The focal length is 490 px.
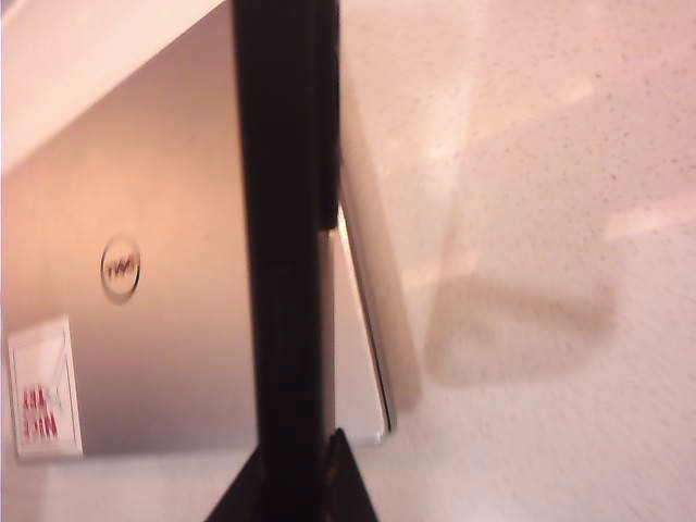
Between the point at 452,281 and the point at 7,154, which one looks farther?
the point at 7,154

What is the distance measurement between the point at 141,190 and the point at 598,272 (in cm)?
24.2

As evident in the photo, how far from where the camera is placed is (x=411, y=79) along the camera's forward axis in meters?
0.217

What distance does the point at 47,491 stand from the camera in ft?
1.245

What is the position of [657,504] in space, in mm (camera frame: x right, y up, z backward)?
(102, -82, -166)

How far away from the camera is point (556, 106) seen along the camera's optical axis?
18.4cm

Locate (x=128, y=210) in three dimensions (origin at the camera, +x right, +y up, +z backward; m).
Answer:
(-0.134, 0.029, -0.295)

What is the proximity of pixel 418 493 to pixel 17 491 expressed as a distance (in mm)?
373

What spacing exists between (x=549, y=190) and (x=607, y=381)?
0.071 m

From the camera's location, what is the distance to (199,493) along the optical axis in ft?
0.941

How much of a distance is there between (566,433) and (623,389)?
0.086 ft

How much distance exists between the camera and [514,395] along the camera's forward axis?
0.192 metres

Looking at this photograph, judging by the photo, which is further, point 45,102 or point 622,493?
point 45,102

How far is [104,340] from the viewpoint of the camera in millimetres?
305

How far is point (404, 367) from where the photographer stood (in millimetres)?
217

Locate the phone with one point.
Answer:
[285,250]

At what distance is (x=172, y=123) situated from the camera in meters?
0.274

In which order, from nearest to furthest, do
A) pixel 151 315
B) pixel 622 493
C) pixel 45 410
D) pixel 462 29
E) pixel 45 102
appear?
pixel 622 493 → pixel 462 29 → pixel 151 315 → pixel 45 410 → pixel 45 102
